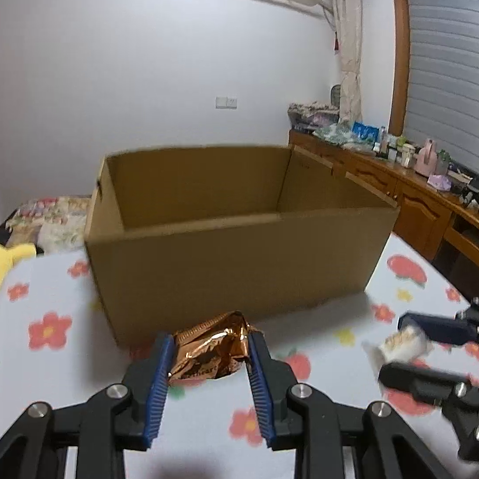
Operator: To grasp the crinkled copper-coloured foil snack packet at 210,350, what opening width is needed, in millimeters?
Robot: 32 millimeters
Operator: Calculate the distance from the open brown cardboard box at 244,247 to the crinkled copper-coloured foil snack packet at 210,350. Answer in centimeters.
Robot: 10.6 centimeters
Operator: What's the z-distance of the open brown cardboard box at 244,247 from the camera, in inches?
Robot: 7.8 inches
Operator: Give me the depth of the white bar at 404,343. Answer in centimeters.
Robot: 12.5 centimeters
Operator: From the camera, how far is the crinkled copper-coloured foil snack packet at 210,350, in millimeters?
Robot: 108 millimeters
